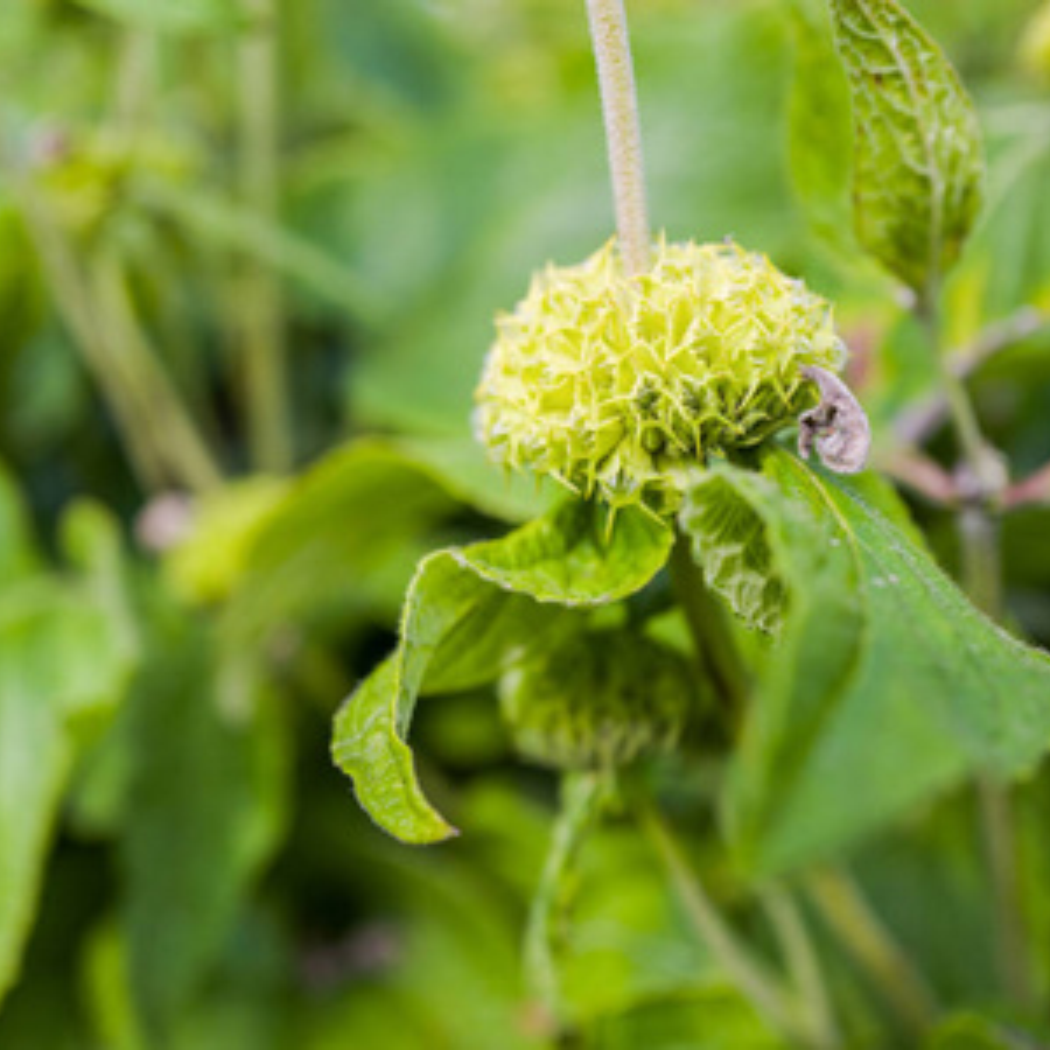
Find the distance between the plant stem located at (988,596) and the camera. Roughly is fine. Its depth is about 29 cm.
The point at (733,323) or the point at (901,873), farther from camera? The point at (901,873), I'd say.
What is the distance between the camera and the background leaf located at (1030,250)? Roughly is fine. Around 34 cm.
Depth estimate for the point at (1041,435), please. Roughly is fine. Approximately 40 cm.
